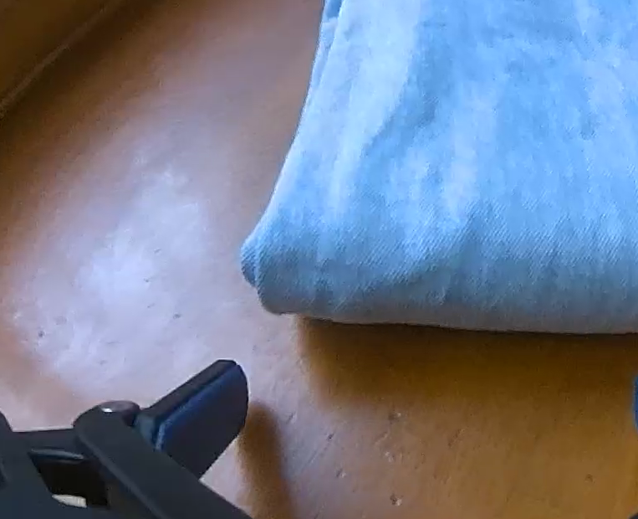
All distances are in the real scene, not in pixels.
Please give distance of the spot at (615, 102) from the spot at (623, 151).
~1.9 cm

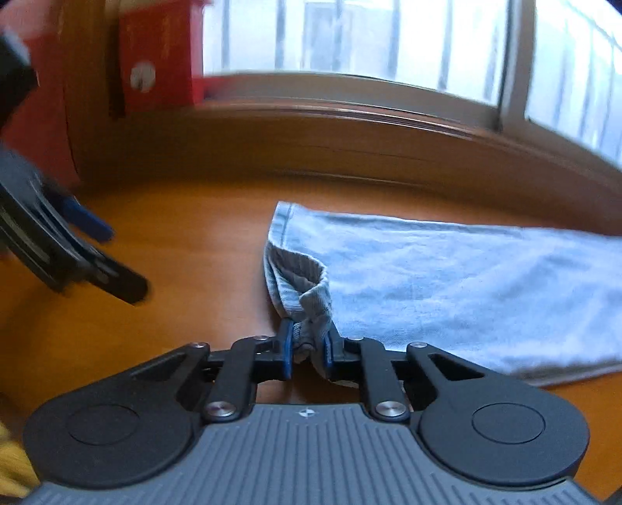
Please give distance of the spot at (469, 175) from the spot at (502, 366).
~31.6 cm

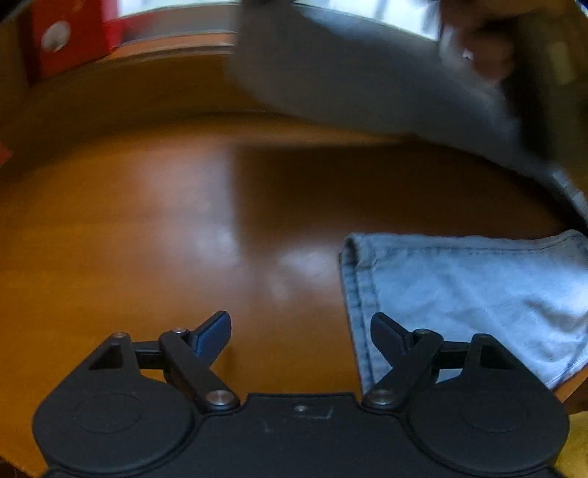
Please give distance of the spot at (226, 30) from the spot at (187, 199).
~31.9 cm

